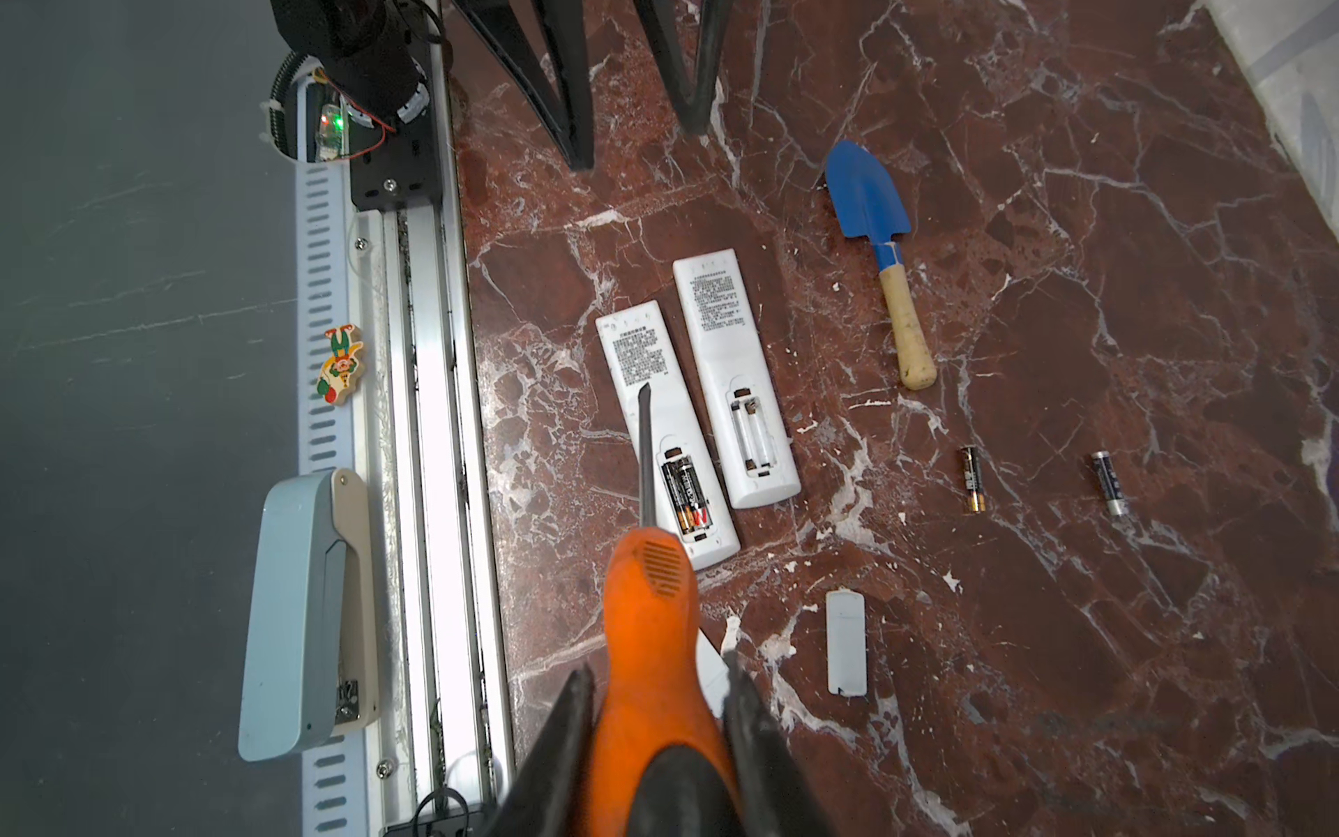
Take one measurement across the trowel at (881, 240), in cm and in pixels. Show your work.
Actual size: about 20.8 cm
Endpoints: (842, 141), (936, 376)
Size in the image = sqrt((936 - 842)^2 + (376 - 141)^2) = 253 px
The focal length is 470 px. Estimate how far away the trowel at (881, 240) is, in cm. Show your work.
Distance = focal length * actual size / size in the image = 470 * 20.8 / 253 = 38.6 cm
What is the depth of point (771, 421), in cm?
33.4
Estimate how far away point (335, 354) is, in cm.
34.8
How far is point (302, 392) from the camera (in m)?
0.35
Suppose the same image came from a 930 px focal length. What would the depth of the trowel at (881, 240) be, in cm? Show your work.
Distance = focal length * actual size / size in the image = 930 * 20.8 / 253 = 76.5 cm
